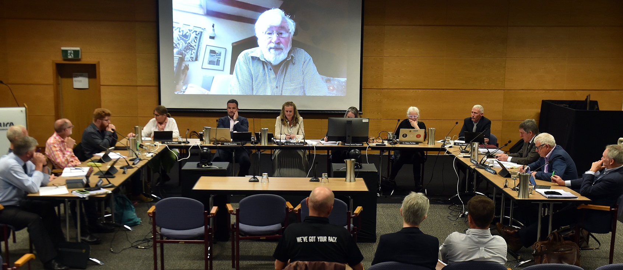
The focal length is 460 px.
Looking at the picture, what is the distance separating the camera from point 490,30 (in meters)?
8.15

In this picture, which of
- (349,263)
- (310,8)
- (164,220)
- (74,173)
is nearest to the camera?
(349,263)

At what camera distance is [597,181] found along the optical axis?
12.1ft

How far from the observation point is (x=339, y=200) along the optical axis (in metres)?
3.47

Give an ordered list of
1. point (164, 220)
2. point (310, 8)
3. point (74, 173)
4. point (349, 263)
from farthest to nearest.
point (310, 8) → point (74, 173) → point (164, 220) → point (349, 263)

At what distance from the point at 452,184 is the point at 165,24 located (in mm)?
5436

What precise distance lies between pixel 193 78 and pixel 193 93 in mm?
254

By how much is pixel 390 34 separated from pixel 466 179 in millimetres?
3372

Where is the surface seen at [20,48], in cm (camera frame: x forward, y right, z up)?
(805, -512, 153)

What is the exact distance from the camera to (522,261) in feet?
12.4

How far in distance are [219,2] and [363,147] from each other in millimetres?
3860

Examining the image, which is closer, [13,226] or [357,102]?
[13,226]

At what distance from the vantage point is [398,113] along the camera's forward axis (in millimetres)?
8398

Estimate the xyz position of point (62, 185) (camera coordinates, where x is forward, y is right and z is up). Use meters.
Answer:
(3.84, -2.10, -0.42)

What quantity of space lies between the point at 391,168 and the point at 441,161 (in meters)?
2.16

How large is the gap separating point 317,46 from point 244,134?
2.87m

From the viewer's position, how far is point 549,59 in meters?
8.23

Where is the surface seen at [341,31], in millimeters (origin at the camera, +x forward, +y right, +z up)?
(8016, 530, 1817)

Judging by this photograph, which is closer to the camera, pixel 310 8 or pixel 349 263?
pixel 349 263

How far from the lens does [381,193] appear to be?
19.4 ft

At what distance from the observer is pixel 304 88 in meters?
8.18

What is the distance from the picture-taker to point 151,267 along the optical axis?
12.0 ft

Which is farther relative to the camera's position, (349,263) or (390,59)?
(390,59)
